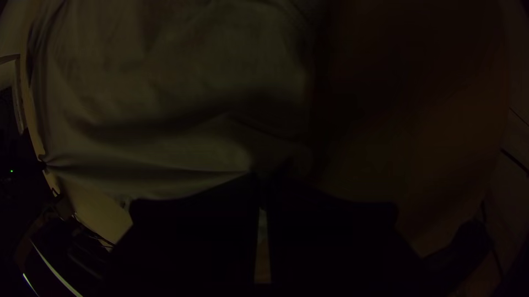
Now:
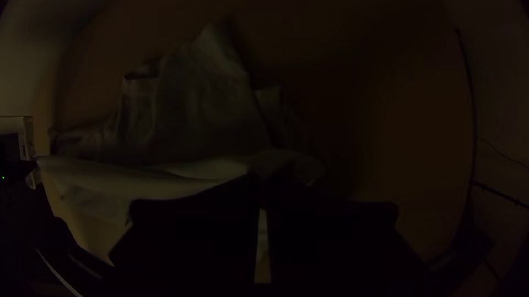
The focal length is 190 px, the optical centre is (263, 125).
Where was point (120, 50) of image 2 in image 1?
out of view
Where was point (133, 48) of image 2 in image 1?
out of view
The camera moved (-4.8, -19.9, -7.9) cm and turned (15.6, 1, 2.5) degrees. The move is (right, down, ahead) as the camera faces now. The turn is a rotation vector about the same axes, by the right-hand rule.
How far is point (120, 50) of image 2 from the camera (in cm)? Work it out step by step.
Match in image 1: out of view, so can't triangulate
Depth by eye: about 19.7 cm
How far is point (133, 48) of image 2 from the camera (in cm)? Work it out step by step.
Match in image 1: out of view, so can't triangulate
Depth by eye: about 19.5 cm
